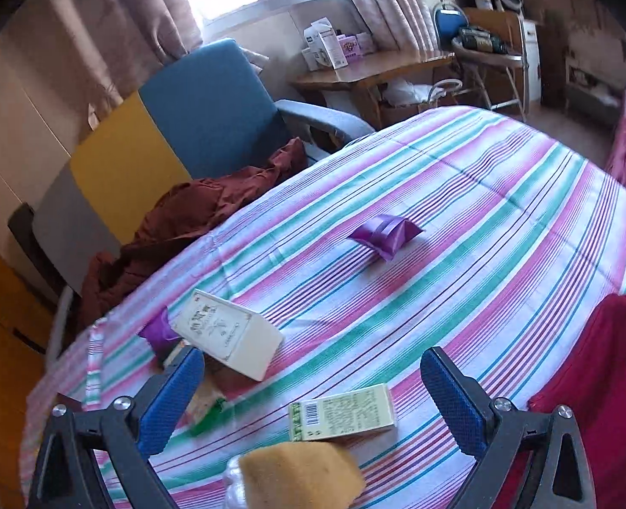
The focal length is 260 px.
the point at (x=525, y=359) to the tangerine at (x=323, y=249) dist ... Can't see any tangerine
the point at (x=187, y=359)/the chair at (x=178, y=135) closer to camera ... The point at (x=187, y=359)
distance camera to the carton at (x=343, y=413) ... 14.6 cm
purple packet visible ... YES
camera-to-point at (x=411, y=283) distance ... 22.7 cm
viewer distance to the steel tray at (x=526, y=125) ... Not in frame
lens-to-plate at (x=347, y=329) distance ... Not found
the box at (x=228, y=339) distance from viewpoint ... 19.8 cm
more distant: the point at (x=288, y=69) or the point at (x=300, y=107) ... The point at (x=288, y=69)
